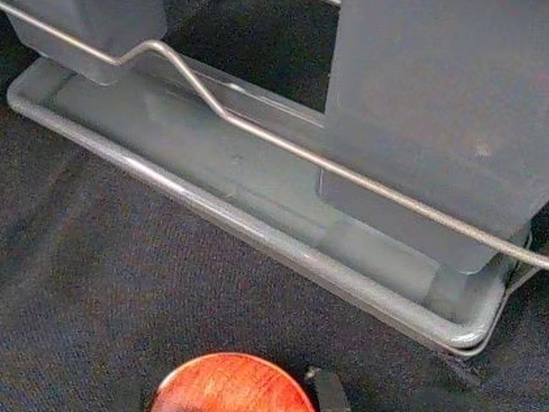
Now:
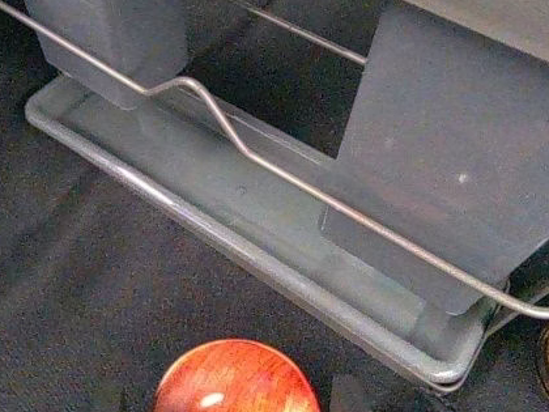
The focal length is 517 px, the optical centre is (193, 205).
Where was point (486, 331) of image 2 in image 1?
[508, 288]
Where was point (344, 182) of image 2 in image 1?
[336, 140]
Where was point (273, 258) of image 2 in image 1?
[274, 228]
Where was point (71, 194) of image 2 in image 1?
[61, 179]
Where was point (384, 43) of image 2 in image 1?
out of view
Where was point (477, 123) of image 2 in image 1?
[473, 56]
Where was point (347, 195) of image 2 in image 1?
[341, 154]
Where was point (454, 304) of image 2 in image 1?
[469, 262]
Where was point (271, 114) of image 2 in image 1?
[264, 77]
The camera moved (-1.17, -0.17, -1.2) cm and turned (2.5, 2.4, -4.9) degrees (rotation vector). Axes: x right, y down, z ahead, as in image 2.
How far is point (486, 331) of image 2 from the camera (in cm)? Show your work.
Same point in image 1: (508, 288)
Lens distortion: small
With the camera's turn undone = (508, 288) rotated by (-2.5, -2.4, 4.9) degrees = (473, 334)
Parallax in x = 473 - 486 = -13 px
Pixels from centre = 473 - 193 = 280 px
Depth = (focal length × move right - pixels from centre × move ahead) / parallax = (517 × (-1.17) - 280 × (-1.2)) / (-13) = (-604.89 - (-336)) / (-13) = -268.89 / (-13) = 20.7 cm
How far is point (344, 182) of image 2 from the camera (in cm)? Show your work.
Same point in image 1: (336, 140)
Lens distortion: small
With the camera's turn undone = (336, 140) rotated by (-2.5, -2.4, 4.9) degrees = (316, 175)
Parallax in x = 316 - 344 = -28 px
Pixels from centre = 316 - 193 = 123 px
Depth = (focal length × move right - pixels from centre × move ahead) / parallax = (517 × (-1.17) - 123 × (-1.2)) / (-28) = (-604.89 - (-147.6)) / (-28) = -457.29 / (-28) = 16.3 cm
